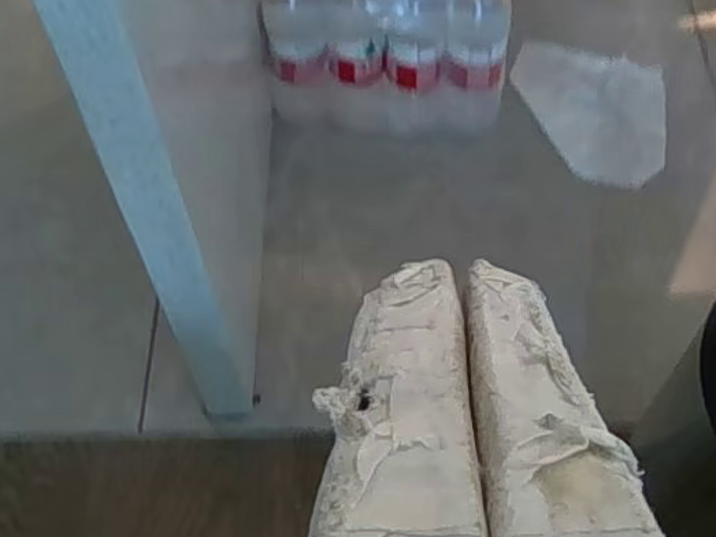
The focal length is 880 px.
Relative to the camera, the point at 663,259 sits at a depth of 909 millimetres.
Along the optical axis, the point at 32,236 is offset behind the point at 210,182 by 291 millimetres.
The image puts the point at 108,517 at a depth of 765 millimetres.
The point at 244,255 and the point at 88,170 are 305 millimetres apart.
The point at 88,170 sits 1000 millimetres from the camera.
